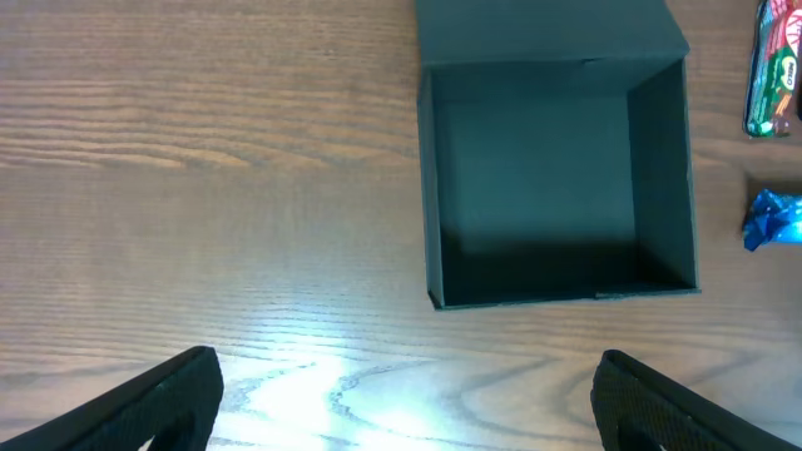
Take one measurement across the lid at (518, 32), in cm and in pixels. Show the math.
Actual size ≈ 20.0 cm
Endpoints: (419, 32), (681, 32)
Size in the image = 681 - 419 = 262 px
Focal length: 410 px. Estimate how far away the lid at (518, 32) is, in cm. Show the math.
Depth = focal length * actual size / size in the image = 410 * 20.0 / 262 = 31.3 cm
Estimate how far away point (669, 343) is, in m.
0.382
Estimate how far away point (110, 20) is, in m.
0.374
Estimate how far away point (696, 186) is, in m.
0.383
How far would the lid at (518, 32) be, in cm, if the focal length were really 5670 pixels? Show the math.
Depth = focal length * actual size / size in the image = 5670 * 20.0 / 262 = 432.8 cm
